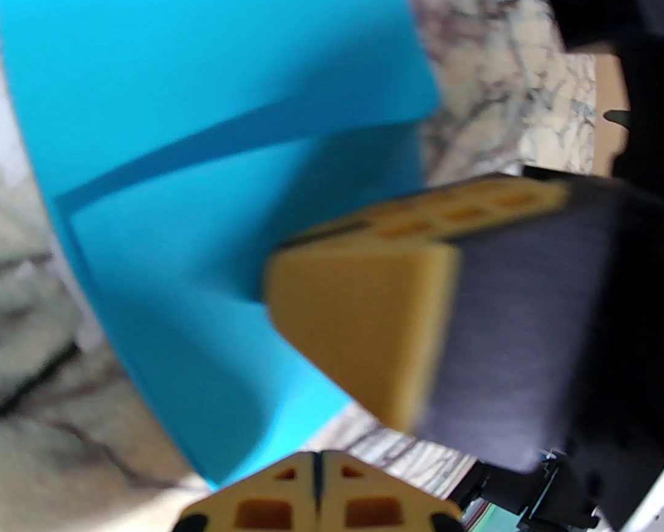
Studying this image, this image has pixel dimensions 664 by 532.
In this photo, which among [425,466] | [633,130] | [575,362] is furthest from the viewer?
[425,466]

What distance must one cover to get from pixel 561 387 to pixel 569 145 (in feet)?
0.946

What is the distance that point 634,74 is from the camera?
0.238ft

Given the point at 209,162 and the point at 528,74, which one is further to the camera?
the point at 528,74

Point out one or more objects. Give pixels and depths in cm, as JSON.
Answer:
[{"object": "paper", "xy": [194, 116], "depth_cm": 6.5}]

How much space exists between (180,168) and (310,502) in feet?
0.211

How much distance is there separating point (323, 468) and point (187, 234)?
2.15 inches

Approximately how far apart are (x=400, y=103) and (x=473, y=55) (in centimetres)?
5.4

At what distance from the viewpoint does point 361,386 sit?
2.80 inches

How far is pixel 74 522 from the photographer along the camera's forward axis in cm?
6.4

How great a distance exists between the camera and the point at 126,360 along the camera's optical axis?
0.067m

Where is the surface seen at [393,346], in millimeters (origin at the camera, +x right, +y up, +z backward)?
(10, -13, -65)

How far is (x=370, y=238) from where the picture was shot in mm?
73

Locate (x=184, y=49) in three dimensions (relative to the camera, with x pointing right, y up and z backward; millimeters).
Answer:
(-25, 37, -59)

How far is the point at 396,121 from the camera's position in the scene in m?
0.105

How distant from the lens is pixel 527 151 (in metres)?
0.195

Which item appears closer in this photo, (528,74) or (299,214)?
(299,214)

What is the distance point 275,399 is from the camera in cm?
10.1
